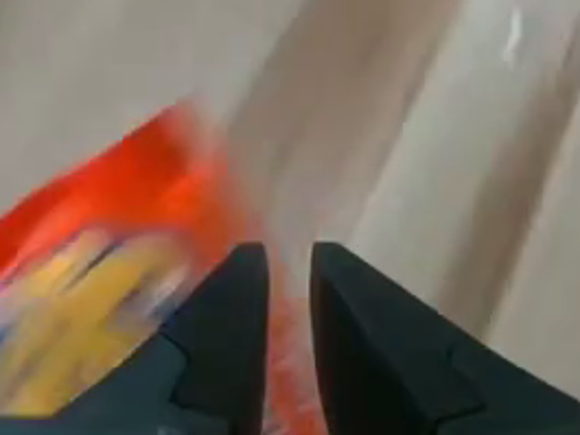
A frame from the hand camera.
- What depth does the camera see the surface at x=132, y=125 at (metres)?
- roughly 0.181 meters
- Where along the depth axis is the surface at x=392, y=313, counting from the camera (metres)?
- roughly 0.083 meters
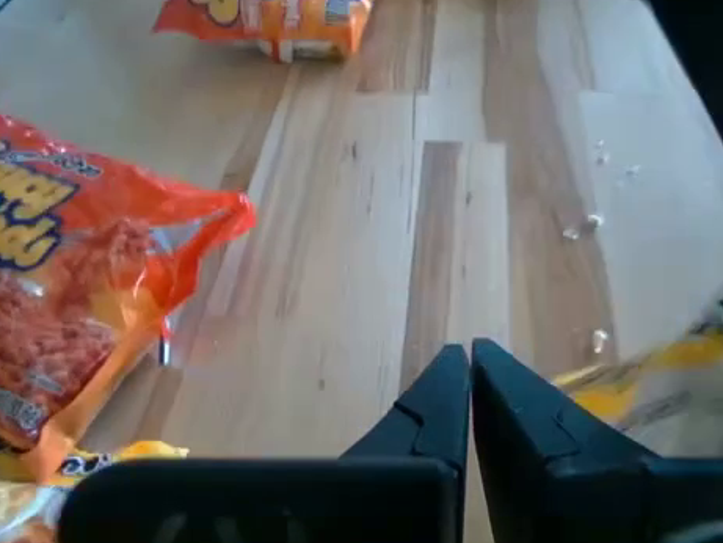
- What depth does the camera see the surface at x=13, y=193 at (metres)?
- roughly 0.226 meters
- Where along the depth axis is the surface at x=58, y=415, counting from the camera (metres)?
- roughly 0.185 meters
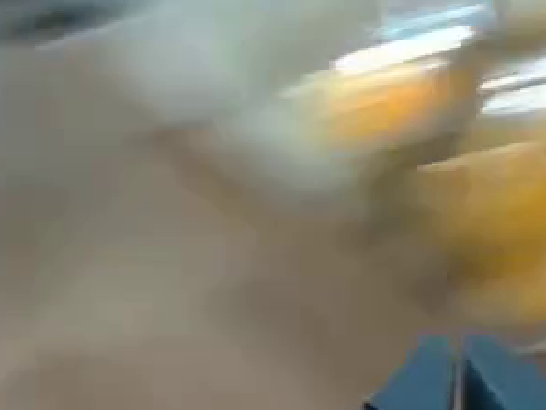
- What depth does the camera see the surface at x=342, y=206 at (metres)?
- roughly 0.281 meters
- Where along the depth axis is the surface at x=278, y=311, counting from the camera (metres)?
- roughly 0.271 meters
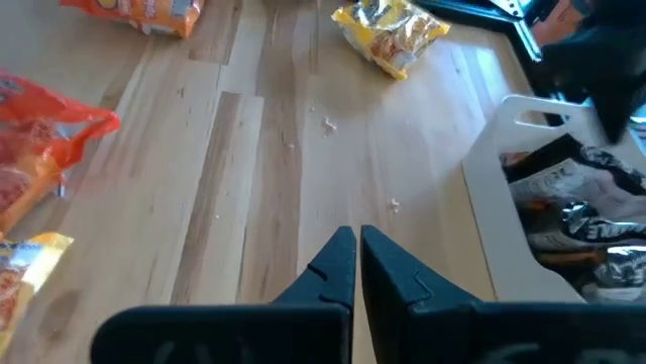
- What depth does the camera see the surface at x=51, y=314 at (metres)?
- roughly 0.211 meters
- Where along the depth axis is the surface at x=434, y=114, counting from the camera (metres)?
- roughly 0.391 meters
